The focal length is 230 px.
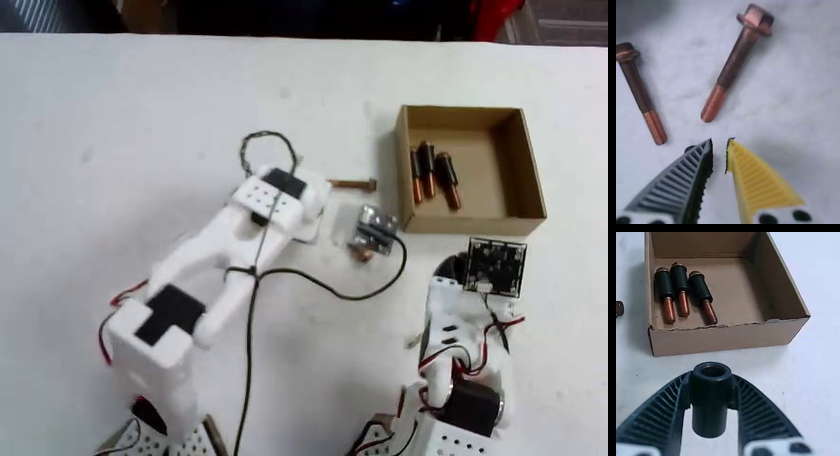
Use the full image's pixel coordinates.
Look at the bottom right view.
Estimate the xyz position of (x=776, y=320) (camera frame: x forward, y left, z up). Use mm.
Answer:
(217, -45, 22)

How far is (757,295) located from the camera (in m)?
0.297

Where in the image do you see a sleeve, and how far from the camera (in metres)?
[712, 399], 0.122 metres

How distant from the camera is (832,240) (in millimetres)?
402

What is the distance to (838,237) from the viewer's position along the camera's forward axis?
409 mm

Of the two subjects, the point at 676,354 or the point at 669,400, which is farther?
the point at 676,354

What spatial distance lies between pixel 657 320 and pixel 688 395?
147 mm

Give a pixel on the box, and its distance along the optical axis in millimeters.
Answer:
(722, 339), 225 millimeters

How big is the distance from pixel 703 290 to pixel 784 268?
0.304 feet

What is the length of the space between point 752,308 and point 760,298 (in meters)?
0.021

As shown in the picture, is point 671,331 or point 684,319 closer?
point 671,331

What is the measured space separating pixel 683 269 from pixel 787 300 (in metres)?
0.126

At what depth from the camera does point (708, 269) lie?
309mm

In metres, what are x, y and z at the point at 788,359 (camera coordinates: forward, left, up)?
(0.256, -0.066, -0.017)

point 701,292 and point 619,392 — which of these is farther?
point 701,292

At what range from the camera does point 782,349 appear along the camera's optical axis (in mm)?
262

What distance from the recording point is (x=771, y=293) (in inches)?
11.41

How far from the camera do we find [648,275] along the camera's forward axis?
219 mm

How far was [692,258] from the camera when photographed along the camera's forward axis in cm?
31.4
